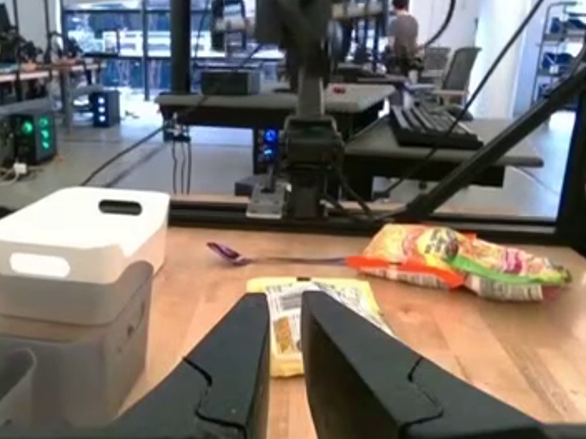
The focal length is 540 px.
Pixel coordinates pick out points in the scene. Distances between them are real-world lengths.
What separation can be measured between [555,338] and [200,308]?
0.330 metres

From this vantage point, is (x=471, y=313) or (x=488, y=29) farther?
(x=488, y=29)

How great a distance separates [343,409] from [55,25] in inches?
216.90

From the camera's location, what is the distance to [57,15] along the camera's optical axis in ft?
15.711

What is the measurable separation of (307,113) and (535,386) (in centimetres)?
44.9

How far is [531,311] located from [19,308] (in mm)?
494

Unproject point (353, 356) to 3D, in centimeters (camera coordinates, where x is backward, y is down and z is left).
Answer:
(-7.7, 1.9, -0.8)

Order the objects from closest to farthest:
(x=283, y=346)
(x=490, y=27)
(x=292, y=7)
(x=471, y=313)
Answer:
(x=283, y=346) → (x=292, y=7) → (x=471, y=313) → (x=490, y=27)

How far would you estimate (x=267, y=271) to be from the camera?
62.9cm

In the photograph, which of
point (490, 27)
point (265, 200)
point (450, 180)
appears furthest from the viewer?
point (490, 27)

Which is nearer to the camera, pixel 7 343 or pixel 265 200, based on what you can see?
pixel 7 343

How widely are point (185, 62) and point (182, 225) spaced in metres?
0.597

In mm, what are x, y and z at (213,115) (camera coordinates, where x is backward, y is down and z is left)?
(-1115, -217, 167)

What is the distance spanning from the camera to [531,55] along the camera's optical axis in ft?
15.662

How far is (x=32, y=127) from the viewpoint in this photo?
176.35 inches

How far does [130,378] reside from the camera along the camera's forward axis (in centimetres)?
39.1

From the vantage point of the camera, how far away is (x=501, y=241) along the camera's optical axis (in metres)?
0.777

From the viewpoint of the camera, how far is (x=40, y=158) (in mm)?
4581

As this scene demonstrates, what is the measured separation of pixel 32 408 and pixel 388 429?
303 mm

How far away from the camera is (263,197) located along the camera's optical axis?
0.857m

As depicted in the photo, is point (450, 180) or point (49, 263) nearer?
point (49, 263)

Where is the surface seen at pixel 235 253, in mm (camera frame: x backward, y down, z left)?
(-645, 41, 70)

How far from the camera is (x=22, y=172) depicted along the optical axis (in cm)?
424.6
